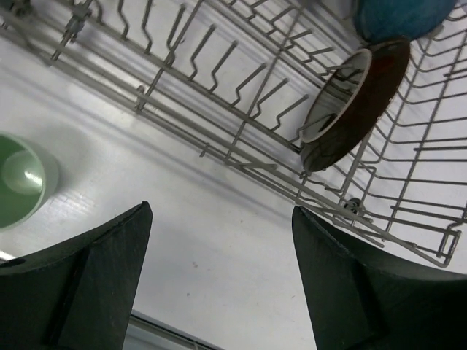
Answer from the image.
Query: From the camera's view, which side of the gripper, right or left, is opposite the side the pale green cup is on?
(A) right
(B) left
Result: (A)
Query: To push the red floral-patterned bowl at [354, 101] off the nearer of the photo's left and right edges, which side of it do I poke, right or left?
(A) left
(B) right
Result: (A)
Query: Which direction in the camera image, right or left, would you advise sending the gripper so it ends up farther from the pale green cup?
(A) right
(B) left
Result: (A)
